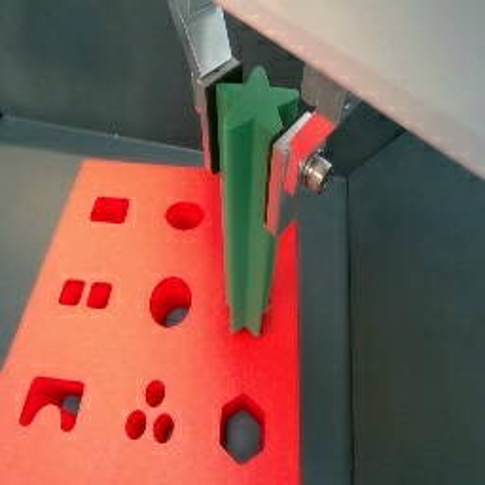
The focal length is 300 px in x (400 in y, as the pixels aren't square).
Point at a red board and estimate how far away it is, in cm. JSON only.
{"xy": [131, 245], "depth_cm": 27.5}
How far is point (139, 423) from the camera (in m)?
0.221
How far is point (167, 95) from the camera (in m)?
0.363
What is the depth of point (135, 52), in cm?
34.1
